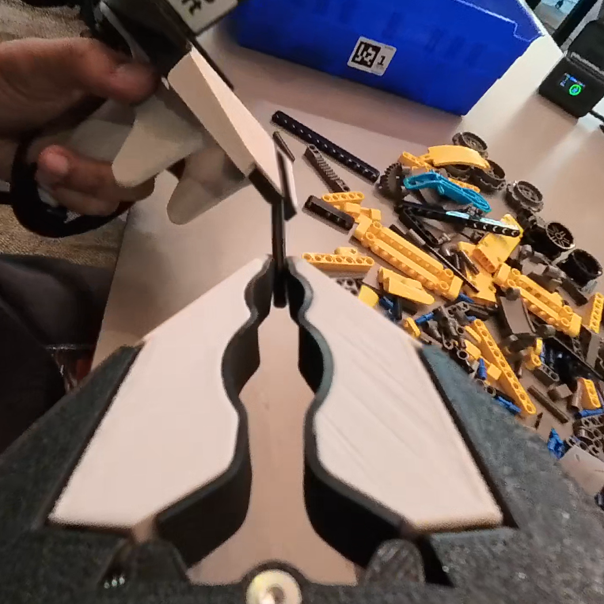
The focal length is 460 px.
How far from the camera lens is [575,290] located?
0.404 metres

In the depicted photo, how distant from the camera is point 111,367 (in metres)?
0.089

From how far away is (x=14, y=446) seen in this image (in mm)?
73

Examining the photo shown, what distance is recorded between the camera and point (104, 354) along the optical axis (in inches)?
9.01

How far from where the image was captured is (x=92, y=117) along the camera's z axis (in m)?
0.224

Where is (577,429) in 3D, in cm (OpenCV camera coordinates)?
(18.2, 8.5, 31.4)

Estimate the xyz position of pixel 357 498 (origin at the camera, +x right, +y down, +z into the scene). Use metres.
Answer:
(0.008, 0.029, 0.068)

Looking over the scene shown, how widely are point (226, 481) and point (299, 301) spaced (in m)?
0.063

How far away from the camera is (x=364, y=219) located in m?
0.351

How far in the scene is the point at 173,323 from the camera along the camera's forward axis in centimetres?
10.3

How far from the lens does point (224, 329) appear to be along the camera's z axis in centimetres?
10.1

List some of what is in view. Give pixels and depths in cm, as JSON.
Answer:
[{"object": "blue bin", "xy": [379, 16], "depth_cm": 43.0}, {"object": "thin black axle", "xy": [277, 238], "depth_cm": 15.2}]
